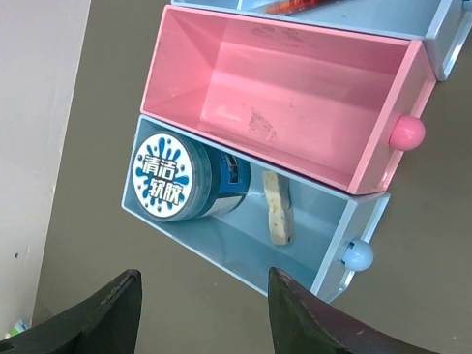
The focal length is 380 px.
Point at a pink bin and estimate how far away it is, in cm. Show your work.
Location: (321, 103)
Edge pixels: (151, 67), (423, 125)
Apparent span = sqrt((423 - 151)^2 + (125 - 67)^2) = 278 px
Real span ≈ 18.1 cm
Depth = focal length * real span / apparent span = 380 * 18.1 / 278 = 24.7 cm
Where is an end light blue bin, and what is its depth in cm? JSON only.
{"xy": [228, 231], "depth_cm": 31.0}
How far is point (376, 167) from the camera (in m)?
0.208
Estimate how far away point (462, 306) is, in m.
0.229
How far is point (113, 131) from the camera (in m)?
0.403
